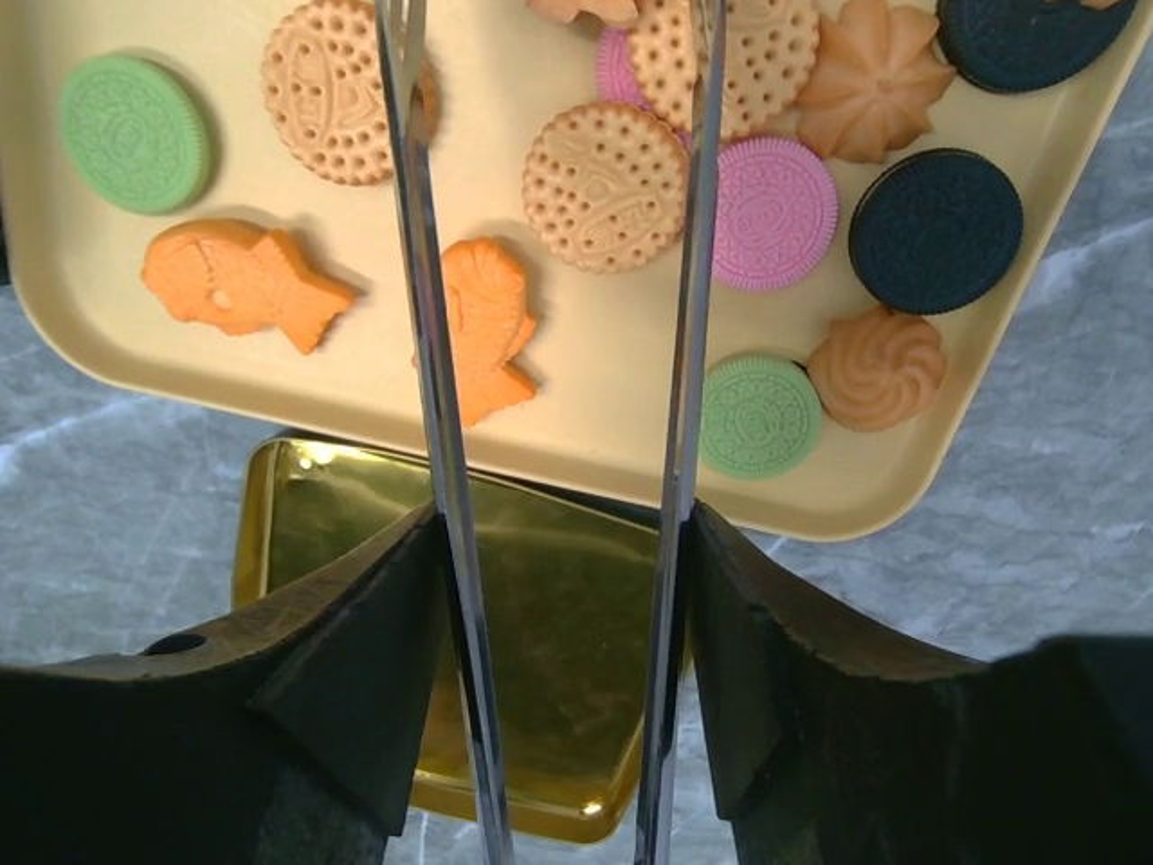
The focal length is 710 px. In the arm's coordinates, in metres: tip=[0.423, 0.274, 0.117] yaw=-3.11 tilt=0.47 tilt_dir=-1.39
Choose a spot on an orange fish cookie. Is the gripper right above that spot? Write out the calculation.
Orange fish cookie: pixel (238, 278)
Spot straight below the gripper: (599, 371)
Gap right in the image ~ -0.109 m
Gap up in the image ~ 0.033 m
Image right, in the arm's axes = (cos(yaw), sin(yaw)) = (cos(-3.11), sin(-3.11)) = (-1.000, -0.032)
Image up, in the arm's axes = (-sin(yaw), cos(yaw)) = (0.032, -1.000)
Move = gap right * image right + gap up * image up = -0.109 * (-1.000, -0.032) + 0.033 * (0.032, -1.000) = (0.110, -0.030) m
Target = tip + move = (0.423, 0.274) + (0.110, -0.030) = (0.533, 0.244) m
Length of the move = sqrt(0.110**2 + (-0.030)**2) = 0.114 m
Lined up (within 0.02 m)? 0.114 >= 0.02, so no
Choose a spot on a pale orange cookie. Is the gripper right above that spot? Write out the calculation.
Pale orange cookie: pixel (606, 166)
Spot straight below the gripper: (599, 371)
Gap right in the image ~ 0.003 m
Gap up in the image ~ 0.066 m
Image right, in the arm's axes = (cos(yaw), sin(yaw)) = (cos(-3.11), sin(-3.11)) = (-1.000, -0.032)
Image up, in the arm's axes = (-sin(yaw), cos(yaw)) = (0.032, -1.000)
Move = gap right * image right + gap up * image up = 0.003 * (-1.000, -0.032) + 0.066 * (0.032, -1.000) = (-0.001, -0.066) m
Target = tip + move = (0.423, 0.274) + (-0.001, -0.066) = (0.422, 0.208) m
Length of the move = sqrt((-0.001)**2 + (-0.066)**2) = 0.066 m
Lined up (within 0.02 m)? 0.066 >= 0.02, so no
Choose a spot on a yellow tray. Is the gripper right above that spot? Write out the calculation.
Yellow tray: pixel (590, 437)
Spot straight below the gripper: (599, 371)
Gap right in the image ~ -0.003 m
Gap up in the image ~ -0.024 m
Image right, in the arm's axes = (cos(yaw), sin(yaw)) = (cos(-3.11), sin(-3.11)) = (-1.000, -0.032)
Image up, in the arm's axes = (-sin(yaw), cos(yaw)) = (0.032, -1.000)
Move = gap right * image right + gap up * image up = -0.003 * (-1.000, -0.032) + (-0.024) * (0.032, -1.000) = (0.002, 0.024) m
Target = tip + move = (0.423, 0.274) + (0.002, 0.024) = (0.425, 0.298) m
Length of the move = sqrt(0.002**2 + 0.024**2) = 0.024 m
Lined up (within 0.02 m)? 0.024 >= 0.02, so no
